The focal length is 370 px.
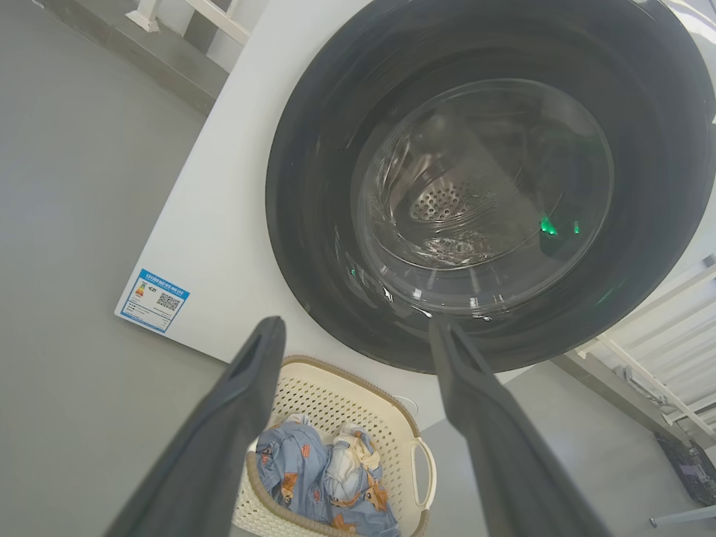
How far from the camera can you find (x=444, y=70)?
0.33 meters

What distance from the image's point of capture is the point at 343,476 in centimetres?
53.9

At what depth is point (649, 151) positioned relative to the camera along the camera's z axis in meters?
0.35

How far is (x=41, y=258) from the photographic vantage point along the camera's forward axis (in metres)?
0.54

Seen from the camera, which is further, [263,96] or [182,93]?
[182,93]

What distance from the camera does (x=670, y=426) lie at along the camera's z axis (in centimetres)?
181.5

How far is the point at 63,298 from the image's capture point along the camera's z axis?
52.9 cm

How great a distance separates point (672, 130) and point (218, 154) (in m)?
0.45

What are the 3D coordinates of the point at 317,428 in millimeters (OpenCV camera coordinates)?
(-71, 278, 646)

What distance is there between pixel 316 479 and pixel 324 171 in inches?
17.26

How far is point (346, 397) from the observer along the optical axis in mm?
625

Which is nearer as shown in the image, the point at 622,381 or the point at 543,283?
the point at 543,283

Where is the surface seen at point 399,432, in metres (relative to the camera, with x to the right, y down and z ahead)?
(0.069, 0.275, 0.623)

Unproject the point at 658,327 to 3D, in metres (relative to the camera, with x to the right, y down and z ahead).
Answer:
(1.301, 0.255, 1.540)

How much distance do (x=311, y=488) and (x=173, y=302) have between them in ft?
1.07

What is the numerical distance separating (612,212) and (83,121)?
1001 mm

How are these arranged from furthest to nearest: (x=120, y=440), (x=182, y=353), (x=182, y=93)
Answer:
1. (x=182, y=93)
2. (x=182, y=353)
3. (x=120, y=440)

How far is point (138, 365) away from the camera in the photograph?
0.54m

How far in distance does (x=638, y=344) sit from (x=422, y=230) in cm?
168.1

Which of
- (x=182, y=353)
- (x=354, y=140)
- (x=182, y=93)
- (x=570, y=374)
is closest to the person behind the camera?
(x=354, y=140)

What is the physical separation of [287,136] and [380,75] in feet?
0.33

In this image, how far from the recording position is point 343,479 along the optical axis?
1.756 ft

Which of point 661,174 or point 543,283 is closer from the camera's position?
point 661,174
